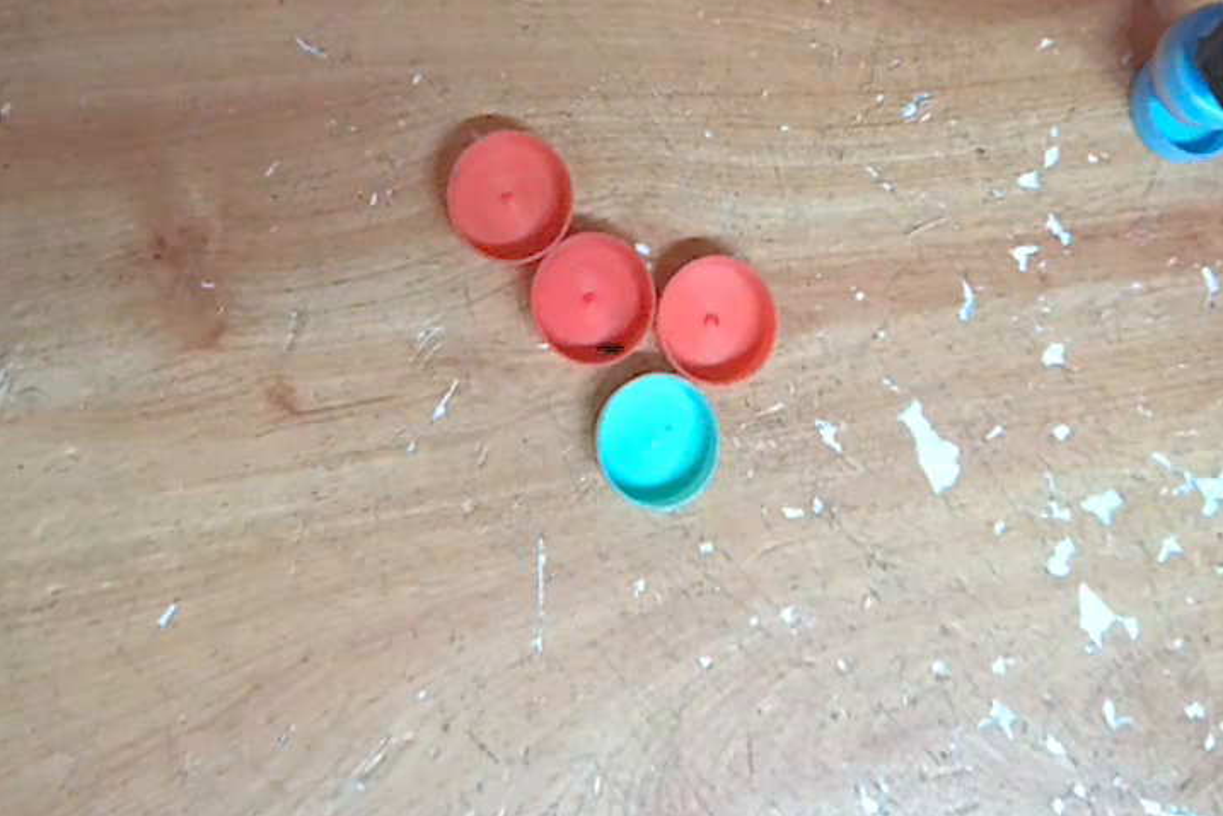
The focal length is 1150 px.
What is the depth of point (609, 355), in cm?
24.8
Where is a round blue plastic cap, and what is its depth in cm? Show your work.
Position in the image: (652, 439)
Edge pixels: (612, 394), (705, 487)
Apparent size = sqrt((705 - 612)**2 + (487 - 394)**2) = 132 px
Physical size ~ 2.7 cm
Depth = focal length * physical size / apparent size = 1150 * 2.7 / 132 = 23.5 cm
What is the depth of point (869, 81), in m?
0.268
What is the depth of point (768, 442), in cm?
25.5
